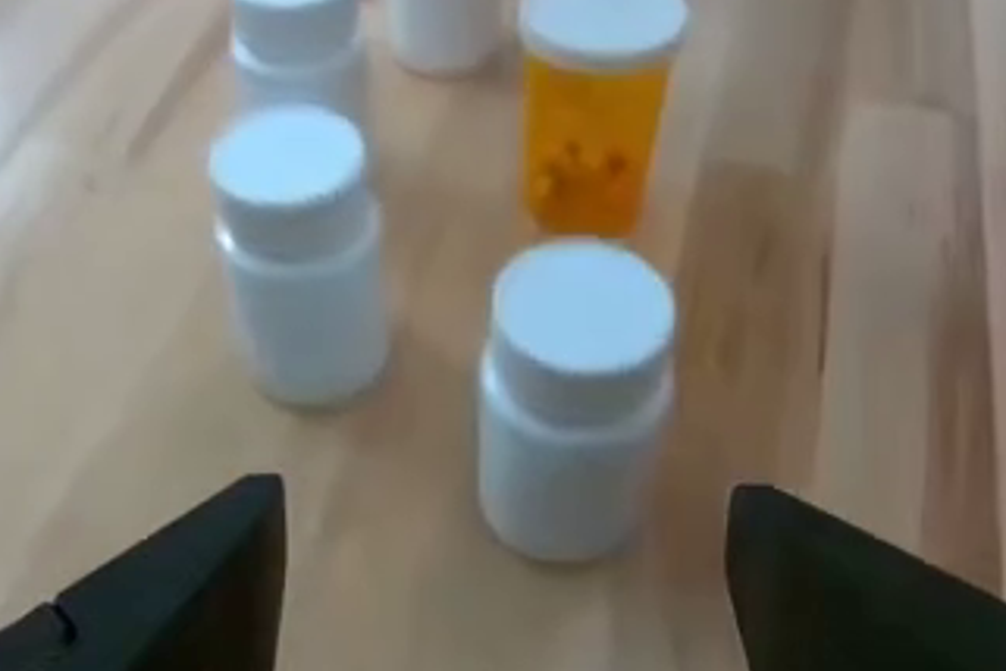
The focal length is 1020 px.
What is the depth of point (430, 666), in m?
0.223
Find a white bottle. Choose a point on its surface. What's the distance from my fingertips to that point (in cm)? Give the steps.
Where the fingertips would meet: pixel (525, 540), depth ≈ 11.0 cm
White bottle: pixel (581, 349), depth ≈ 19.0 cm
Forward = object depth − fingertip depth = 19.0 − 11.0 = 8.0 cm
Right of the fingertips ≈ 1.8 cm
Down from the fingertips ≈ -2.1 cm
Total distance = √(forward² + right² + down²) = √(8.0² + 1.8² + (-2.1)²) = 8.5 cm
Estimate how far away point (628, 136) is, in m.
0.284
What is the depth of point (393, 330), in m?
0.287
